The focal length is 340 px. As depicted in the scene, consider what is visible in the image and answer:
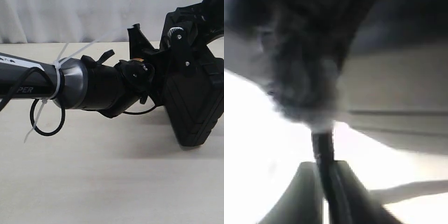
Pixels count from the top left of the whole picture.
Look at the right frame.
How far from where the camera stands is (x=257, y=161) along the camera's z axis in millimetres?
486

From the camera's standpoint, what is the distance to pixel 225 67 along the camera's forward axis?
7.16 inches

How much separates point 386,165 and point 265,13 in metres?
0.233

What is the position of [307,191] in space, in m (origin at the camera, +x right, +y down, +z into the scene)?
(-0.008, 0.021, 0.091)

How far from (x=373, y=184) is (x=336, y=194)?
0.845 ft

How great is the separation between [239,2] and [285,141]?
0.386 m

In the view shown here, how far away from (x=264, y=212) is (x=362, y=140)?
20.3 cm

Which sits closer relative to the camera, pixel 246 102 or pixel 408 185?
pixel 408 185

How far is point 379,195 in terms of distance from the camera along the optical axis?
1.084ft

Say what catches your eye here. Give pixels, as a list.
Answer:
- thin black cord (323, 151)

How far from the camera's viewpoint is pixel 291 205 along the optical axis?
8.4 cm

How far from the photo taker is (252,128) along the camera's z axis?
0.477 metres

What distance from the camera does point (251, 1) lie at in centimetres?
13.3

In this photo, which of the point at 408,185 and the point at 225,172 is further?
the point at 225,172

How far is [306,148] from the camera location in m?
0.456

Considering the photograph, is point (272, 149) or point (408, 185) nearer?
point (408, 185)

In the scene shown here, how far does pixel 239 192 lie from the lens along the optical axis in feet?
1.557

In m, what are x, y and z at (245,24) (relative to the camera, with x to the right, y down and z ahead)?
(-0.036, -0.034, 0.135)
